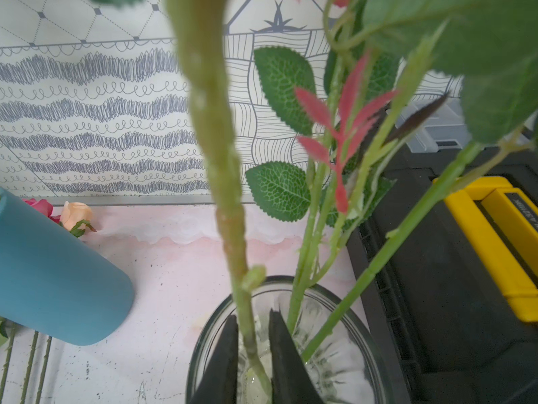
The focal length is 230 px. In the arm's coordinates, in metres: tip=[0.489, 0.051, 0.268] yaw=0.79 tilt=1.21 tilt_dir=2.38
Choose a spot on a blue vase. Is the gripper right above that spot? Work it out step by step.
Blue vase: pixel (18, 266)
Going straight down, the gripper lands at: (260, 390)
Offset right in the image ≈ -0.205 m
Offset up in the image ≈ 0.062 m
Image right, in the arm's axes = (cos(yaw), sin(yaw)) = (cos(0.79), sin(0.79)) = (0.704, 0.710)
Image up, in the arm's axes = (-sin(yaw), cos(yaw)) = (-0.710, 0.704)
Move = offset right × image right + offset up × image up = -0.205 × (0.704, 0.710) + 0.062 × (-0.710, 0.704) = (-0.188, -0.102) m
Goal = tip + move = (0.489, 0.051) + (-0.188, -0.102) = (0.301, -0.051) m
Length of the move = √((-0.188)² + (-0.102)²) = 0.214 m
Lined up (within 0.02 m)? 0.214 ≥ 0.02, so no
